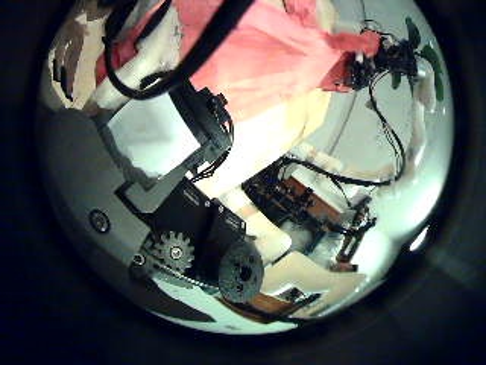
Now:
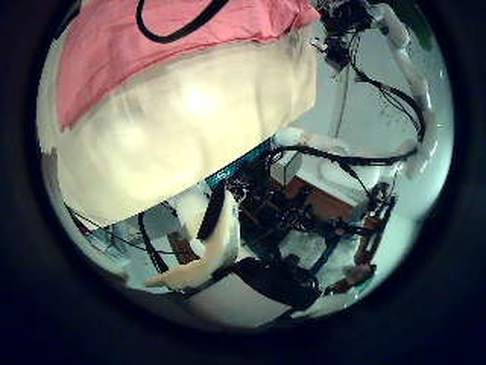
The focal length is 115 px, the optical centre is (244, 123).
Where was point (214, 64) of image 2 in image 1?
[276, 108]
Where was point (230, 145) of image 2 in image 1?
[267, 157]
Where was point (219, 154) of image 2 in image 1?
[259, 163]
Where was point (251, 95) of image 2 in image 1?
[288, 125]
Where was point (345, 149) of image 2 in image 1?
[338, 170]
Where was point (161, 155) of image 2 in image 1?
[230, 167]
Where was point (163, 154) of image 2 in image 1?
[231, 166]
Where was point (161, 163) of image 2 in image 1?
[228, 172]
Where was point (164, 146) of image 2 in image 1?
[234, 162]
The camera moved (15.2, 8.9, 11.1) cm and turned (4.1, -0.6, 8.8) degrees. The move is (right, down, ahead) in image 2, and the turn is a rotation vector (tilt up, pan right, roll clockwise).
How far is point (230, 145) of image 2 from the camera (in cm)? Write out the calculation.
Match in image 1: (267, 157)
Lens distortion: small
Corrected for the turn = (267, 157) rotated by (-4.1, 0.6, -8.8) degrees = (275, 162)
Disparity in x = 275 - 230 = 45 px
Pixels from centre = 275 - 244 = 31 px
Depth = (focal length × move right - pixels from centre × move ahead) / disparity = (115 × 15.2 - 31 × 11.1) / 45 = (1748 - 344.1) / 45 = 1403.9 / 45 = 31.2 cm
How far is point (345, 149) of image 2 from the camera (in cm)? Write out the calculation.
Match in image 1: (338, 170)
Lens distortion: too large to triangulate
Depth by eye ≈ 31.6 cm
